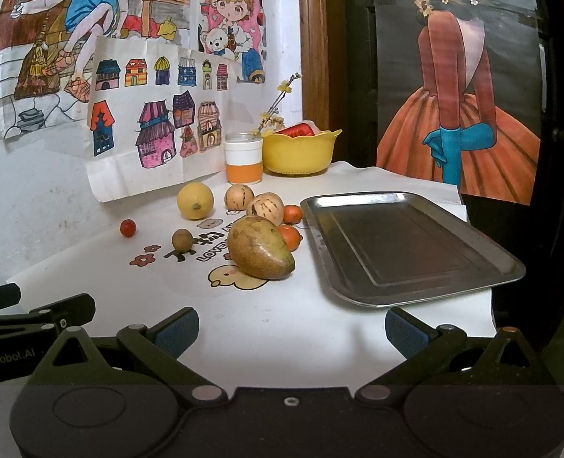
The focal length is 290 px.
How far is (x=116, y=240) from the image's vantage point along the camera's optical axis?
1.161 ft

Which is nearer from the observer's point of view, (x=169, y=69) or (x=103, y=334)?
(x=103, y=334)

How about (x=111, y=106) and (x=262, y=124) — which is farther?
(x=262, y=124)

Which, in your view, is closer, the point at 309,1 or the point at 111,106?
the point at 111,106

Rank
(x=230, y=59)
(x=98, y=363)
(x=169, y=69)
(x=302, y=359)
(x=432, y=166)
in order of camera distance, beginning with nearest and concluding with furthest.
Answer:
(x=98, y=363) → (x=302, y=359) → (x=169, y=69) → (x=230, y=59) → (x=432, y=166)

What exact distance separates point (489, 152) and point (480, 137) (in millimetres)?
58

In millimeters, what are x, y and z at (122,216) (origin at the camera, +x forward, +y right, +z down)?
(410, -255, -22)

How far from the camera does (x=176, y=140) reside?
18.51 inches

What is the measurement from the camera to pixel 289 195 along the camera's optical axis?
530mm

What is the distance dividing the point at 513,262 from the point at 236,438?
0.296m

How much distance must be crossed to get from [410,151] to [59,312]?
0.987m

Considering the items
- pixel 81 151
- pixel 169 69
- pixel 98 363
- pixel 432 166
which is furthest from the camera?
pixel 432 166

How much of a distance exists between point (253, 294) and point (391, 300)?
0.380 ft

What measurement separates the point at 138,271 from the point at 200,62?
16.82 inches

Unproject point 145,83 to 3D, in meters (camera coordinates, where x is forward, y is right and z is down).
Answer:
(0.385, -0.221, -0.236)

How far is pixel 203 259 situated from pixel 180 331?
20.3cm

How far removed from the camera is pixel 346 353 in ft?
0.576

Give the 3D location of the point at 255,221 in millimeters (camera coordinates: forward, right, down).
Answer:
(264, -24, -7)

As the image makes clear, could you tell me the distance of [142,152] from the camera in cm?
42.0

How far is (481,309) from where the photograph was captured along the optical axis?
195 mm

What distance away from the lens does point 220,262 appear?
30.0 cm

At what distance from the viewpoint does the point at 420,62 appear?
2.433 feet

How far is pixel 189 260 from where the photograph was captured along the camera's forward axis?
0.304 meters
